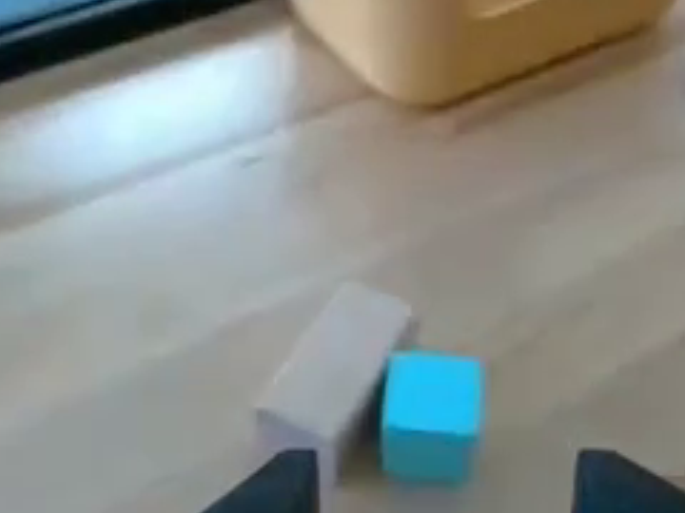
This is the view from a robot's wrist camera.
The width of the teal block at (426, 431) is 0.030 meters.
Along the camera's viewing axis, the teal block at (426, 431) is 0.288 meters out.
